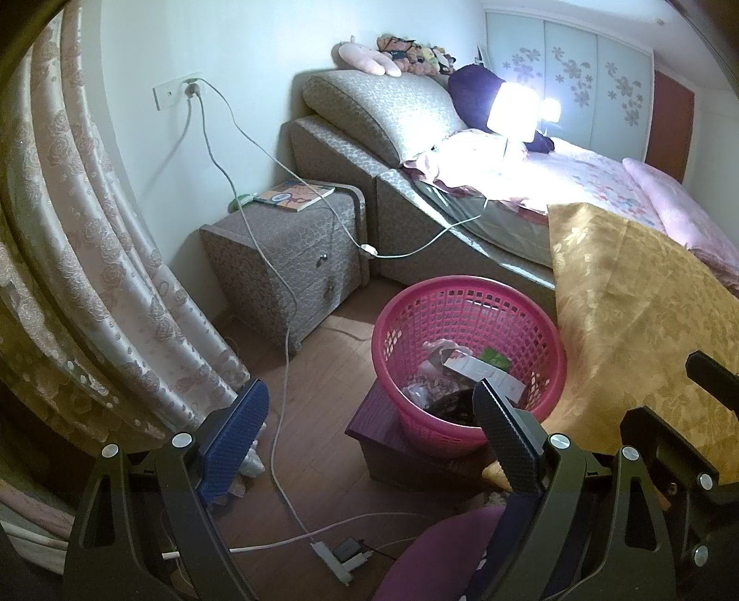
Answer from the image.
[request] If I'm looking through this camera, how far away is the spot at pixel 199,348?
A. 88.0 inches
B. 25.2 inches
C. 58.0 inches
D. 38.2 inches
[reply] B. 25.2 inches
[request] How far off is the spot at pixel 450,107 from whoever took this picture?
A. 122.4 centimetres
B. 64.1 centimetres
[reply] A. 122.4 centimetres
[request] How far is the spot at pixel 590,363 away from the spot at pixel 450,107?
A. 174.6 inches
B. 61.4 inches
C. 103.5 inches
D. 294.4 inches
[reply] B. 61.4 inches
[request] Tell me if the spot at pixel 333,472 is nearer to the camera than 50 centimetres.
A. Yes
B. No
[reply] B. No
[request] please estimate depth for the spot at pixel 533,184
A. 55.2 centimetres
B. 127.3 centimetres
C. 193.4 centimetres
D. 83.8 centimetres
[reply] D. 83.8 centimetres
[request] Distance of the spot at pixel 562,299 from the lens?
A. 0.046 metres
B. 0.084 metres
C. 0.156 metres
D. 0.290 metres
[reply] D. 0.290 metres
